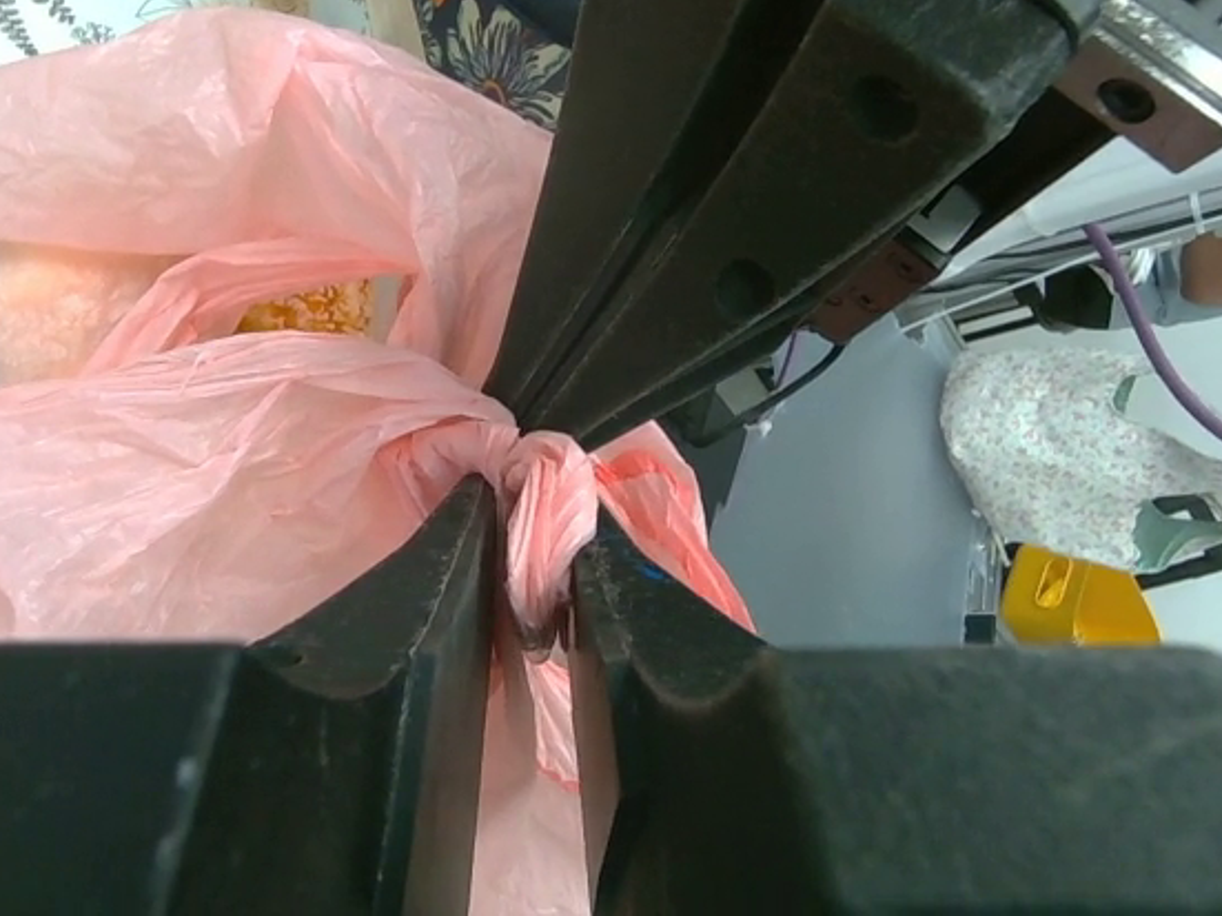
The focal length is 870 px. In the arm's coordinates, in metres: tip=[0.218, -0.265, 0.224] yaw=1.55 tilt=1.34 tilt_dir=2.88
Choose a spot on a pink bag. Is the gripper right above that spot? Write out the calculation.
Pink bag: at (189, 489)
Going straight down, the gripper lands at: (95, 598)
Offset right in the picture ≈ -0.040 m (as if seen from straight overhead; perspective puts the point's pixel right of the landing spot)
Offset up in the picture ≈ 0.002 m
Picture right, in the arm's axes = (cos(yaw), sin(yaw)) = (cos(1.55), sin(1.55)) = (0.021, 1.000)
Picture up, in the arm's axes = (-sin(yaw), cos(yaw)) = (-1.000, 0.021)
Move = offset right × picture right + offset up × picture up = -0.040 × (0.021, 1.000) + 0.002 × (-1.000, 0.021) = (-0.003, -0.040) m
Goal = tip + move = (0.218, -0.265) + (-0.003, -0.040) = (0.215, -0.305) m
Distance to move = √((-0.003)² + (-0.040)²) = 0.040 m
Lined up (within 0.02 m)? 0.040 ≥ 0.02, so no
